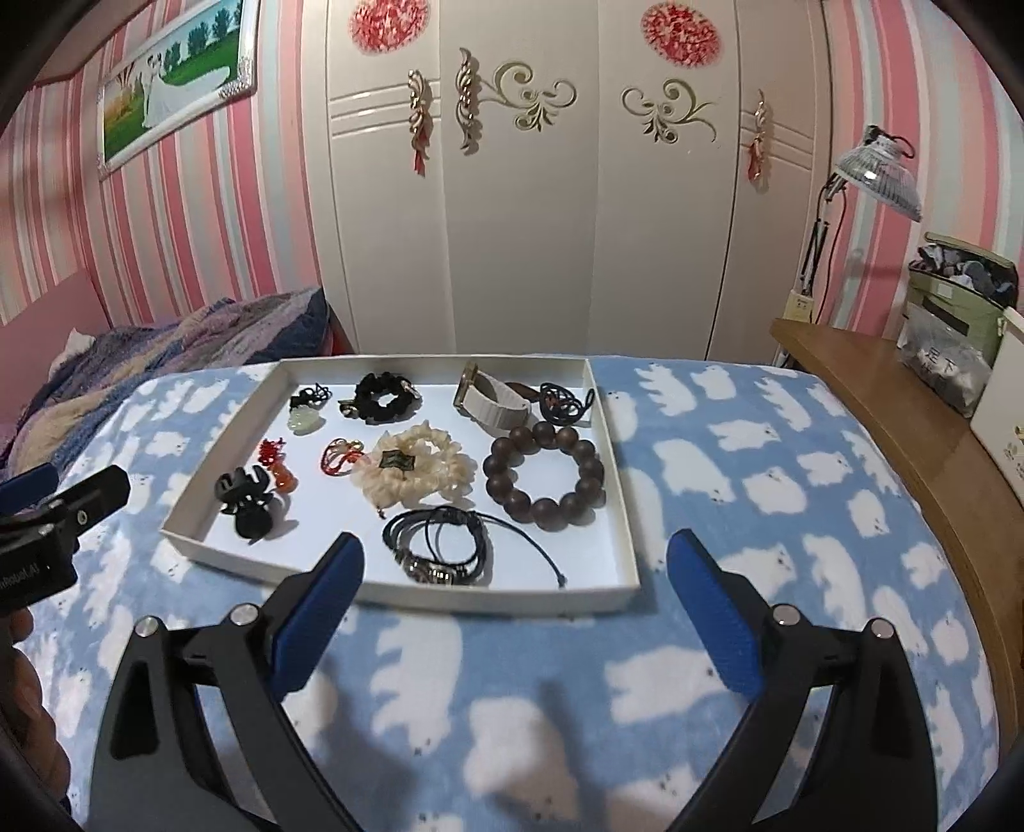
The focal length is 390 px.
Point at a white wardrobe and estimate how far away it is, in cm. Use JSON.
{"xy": [592, 212], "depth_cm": 92.3}
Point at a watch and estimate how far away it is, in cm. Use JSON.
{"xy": [485, 400], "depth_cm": 31.2}
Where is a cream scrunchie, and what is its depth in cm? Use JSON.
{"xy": [442, 469], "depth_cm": 27.6}
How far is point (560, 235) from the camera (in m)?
0.96
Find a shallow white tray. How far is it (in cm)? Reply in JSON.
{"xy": [595, 555], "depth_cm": 24.1}
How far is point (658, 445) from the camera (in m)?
0.32
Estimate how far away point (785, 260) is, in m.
0.95
